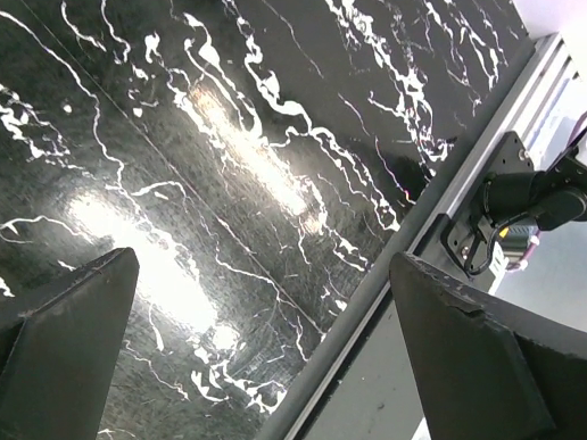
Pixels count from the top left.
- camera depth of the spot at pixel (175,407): 33.7 cm
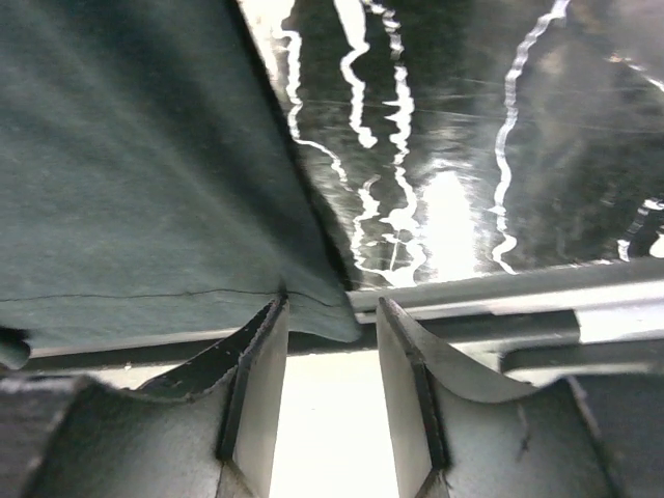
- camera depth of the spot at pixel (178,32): 9.1 cm
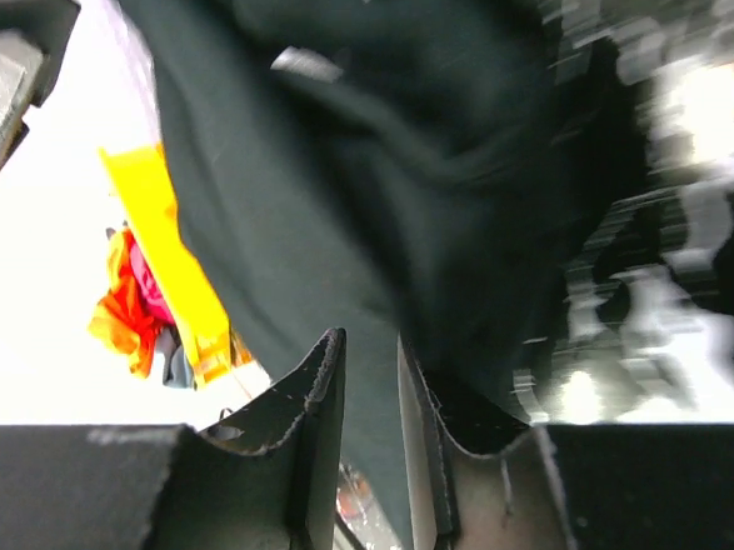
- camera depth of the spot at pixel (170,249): 53.2 cm
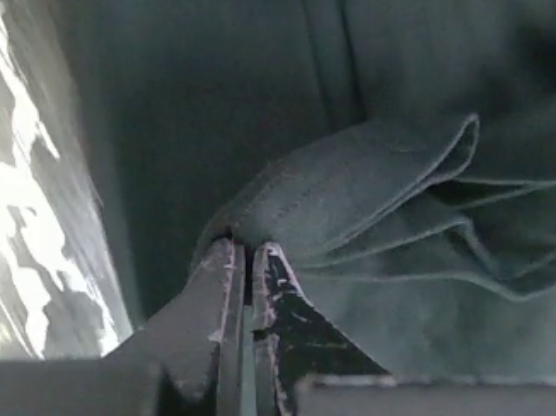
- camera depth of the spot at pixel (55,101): 20.3 cm
